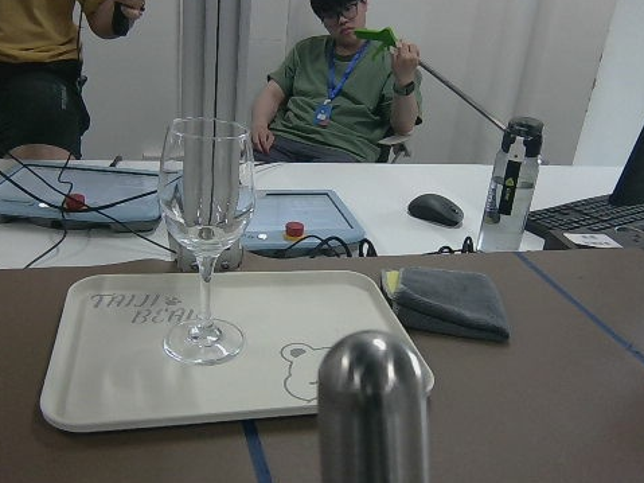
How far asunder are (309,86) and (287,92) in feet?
0.321

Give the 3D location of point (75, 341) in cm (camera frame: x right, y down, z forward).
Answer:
(-21.2, 8.6, 54.5)

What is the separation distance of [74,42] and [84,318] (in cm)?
131.1

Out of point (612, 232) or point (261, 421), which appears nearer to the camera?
point (261, 421)

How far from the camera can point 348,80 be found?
92.08 inches

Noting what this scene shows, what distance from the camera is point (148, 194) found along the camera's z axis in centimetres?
109.6

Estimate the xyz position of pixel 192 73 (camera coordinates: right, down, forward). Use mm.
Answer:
(-123, -160, 598)

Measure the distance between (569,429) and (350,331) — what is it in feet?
0.688

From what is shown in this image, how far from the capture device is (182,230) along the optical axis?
19.23 inches

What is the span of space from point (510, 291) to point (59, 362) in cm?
47.9

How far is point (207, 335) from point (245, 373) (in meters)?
0.058

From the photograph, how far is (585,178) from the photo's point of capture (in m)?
1.575

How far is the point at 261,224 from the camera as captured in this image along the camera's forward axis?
1028mm

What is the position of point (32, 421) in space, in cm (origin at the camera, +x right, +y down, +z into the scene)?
(-20.8, 13.0, 45.4)

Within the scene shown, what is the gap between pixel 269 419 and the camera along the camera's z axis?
47.9 centimetres

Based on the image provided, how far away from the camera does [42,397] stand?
1.503ft

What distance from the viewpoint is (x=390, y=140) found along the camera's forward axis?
227.6 centimetres

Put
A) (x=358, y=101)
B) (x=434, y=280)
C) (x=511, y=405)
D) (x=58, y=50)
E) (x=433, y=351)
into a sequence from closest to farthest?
(x=511, y=405) < (x=433, y=351) < (x=434, y=280) < (x=58, y=50) < (x=358, y=101)

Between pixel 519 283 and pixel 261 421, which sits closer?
pixel 261 421

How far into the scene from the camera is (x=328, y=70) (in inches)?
93.91

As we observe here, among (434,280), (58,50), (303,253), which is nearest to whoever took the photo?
(434,280)

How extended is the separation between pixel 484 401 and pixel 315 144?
1.793 metres
